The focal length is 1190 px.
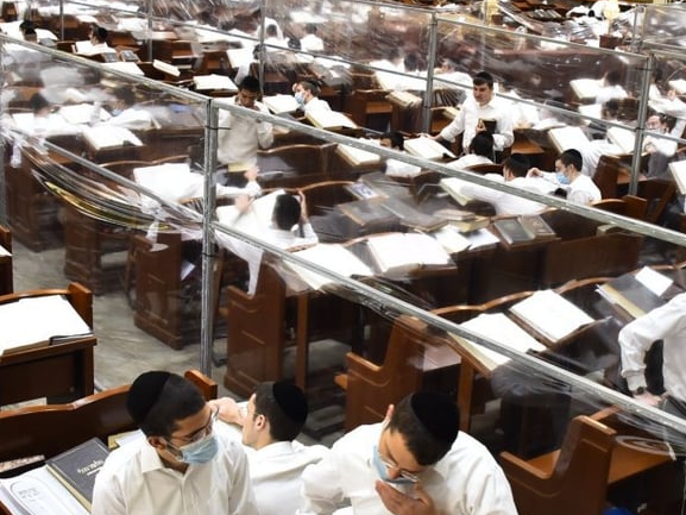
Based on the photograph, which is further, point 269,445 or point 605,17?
point 605,17

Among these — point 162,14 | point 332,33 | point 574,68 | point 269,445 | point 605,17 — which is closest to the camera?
point 269,445

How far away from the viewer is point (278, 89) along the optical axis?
13266 mm

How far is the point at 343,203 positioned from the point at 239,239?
55 cm

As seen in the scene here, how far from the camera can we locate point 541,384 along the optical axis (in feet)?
13.2

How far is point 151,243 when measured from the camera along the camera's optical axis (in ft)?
21.0

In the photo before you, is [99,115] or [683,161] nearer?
[99,115]

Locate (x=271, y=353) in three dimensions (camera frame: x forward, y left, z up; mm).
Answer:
(5534, 327, -446)

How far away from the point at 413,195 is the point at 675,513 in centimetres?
193

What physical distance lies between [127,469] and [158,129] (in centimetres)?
343

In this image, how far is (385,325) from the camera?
468 cm

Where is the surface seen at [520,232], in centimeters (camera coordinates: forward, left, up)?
(496, -74, 10)

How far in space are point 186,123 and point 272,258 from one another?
907 mm

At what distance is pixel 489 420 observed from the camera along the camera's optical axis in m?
4.25

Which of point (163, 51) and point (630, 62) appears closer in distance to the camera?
point (630, 62)

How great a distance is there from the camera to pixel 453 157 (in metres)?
9.29

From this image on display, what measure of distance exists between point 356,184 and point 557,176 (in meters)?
3.46

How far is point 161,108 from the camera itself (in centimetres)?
621

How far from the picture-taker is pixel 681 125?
1056 cm

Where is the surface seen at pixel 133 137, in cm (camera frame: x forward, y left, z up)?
(644, 111, 64)

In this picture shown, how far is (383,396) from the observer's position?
4.76 metres

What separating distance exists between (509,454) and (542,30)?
15191 mm

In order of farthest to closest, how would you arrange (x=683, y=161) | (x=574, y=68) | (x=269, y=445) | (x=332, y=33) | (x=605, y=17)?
(x=605, y=17), (x=332, y=33), (x=574, y=68), (x=683, y=161), (x=269, y=445)
